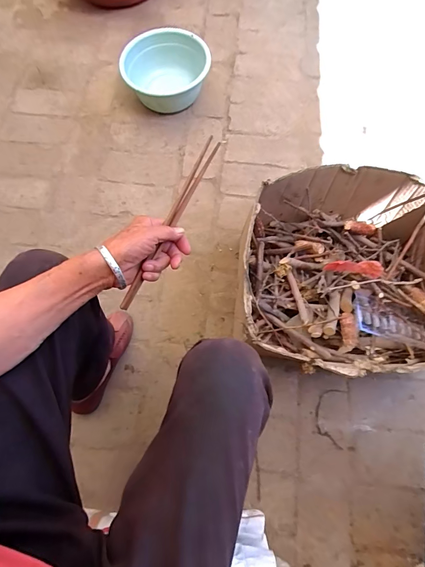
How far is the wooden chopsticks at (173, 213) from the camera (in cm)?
43.5
